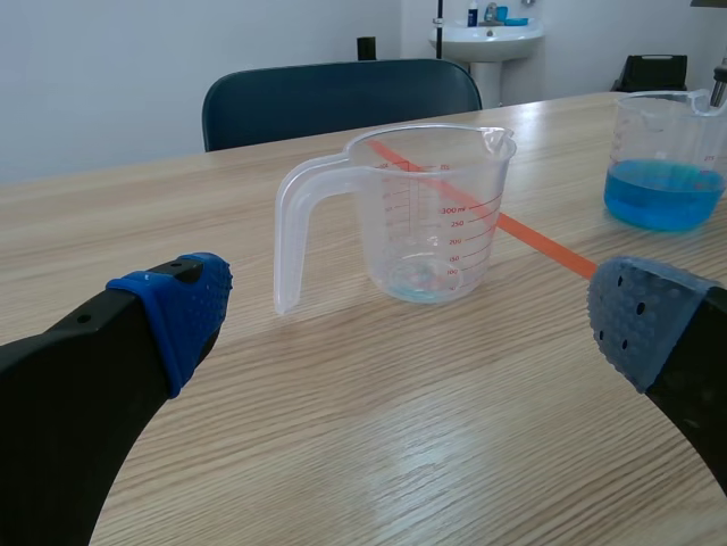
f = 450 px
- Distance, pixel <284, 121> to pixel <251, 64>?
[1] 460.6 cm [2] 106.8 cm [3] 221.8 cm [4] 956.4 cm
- [2] 106.8 cm
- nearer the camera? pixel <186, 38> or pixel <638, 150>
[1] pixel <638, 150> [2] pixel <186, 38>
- [1] pixel <638, 150>
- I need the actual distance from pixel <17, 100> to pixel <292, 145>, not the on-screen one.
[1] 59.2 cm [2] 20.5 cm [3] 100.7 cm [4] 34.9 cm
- [3] 100.7 cm
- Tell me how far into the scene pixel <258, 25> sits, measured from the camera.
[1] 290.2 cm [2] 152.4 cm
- [2] 152.4 cm
